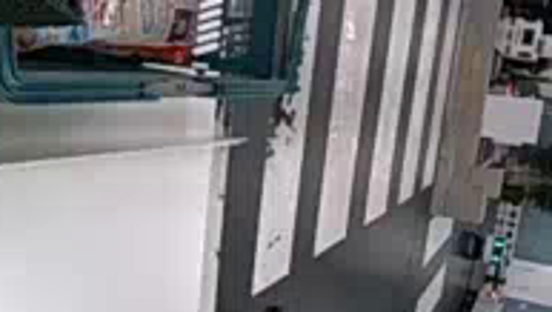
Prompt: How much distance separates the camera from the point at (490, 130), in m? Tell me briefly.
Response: 8.53 metres.

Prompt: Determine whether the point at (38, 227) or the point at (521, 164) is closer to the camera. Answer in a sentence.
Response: The point at (38, 227) is closest.

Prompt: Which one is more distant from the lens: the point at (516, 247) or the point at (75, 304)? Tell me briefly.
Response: The point at (516, 247), I'd say.

